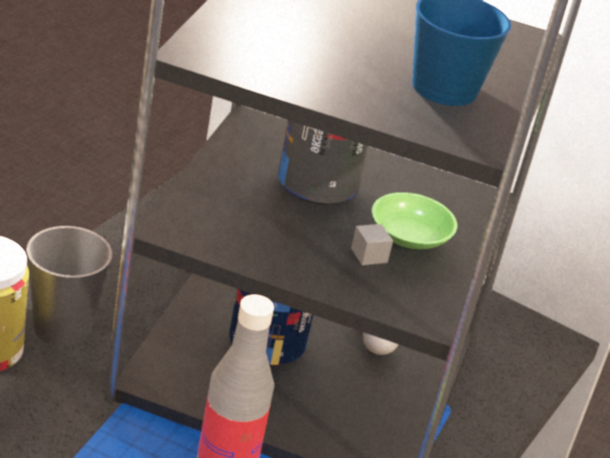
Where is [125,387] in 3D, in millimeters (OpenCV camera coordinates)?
(-188, 166, 1463)

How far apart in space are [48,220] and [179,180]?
4.794 feet

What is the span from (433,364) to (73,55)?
2.041 m

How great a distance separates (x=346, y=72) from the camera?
1.276 meters

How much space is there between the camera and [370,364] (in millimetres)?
1560

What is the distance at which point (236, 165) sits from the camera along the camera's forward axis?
1.481 metres

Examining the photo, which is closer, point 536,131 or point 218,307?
point 536,131

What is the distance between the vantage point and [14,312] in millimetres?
1435

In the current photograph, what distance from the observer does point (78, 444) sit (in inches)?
55.52

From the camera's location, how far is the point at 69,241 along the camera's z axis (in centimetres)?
153.0

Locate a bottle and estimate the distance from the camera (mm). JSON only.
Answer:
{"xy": [240, 388], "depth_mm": 1290}

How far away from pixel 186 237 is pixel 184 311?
23.5 cm

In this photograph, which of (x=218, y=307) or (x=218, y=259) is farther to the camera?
(x=218, y=307)

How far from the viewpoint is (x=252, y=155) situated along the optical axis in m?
1.503

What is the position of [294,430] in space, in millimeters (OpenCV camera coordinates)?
(-11, 210, 1453)

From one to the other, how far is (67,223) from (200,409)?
1.458 metres

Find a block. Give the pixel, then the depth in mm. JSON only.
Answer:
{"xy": [372, 244], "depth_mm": 1361}

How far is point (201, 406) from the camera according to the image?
1.459 m
